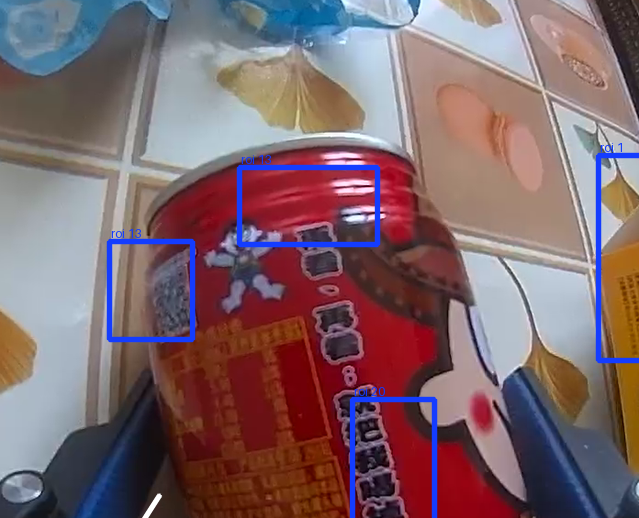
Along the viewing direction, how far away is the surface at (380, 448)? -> 3.2 inches
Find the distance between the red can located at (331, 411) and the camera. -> 3.3 inches
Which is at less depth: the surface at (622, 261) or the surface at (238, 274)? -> the surface at (238, 274)
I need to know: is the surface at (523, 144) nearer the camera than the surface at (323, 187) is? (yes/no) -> no
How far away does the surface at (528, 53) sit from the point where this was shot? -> 11.1 inches
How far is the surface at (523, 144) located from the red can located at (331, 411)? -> 7.8 inches
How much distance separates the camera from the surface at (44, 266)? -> 5.1 inches
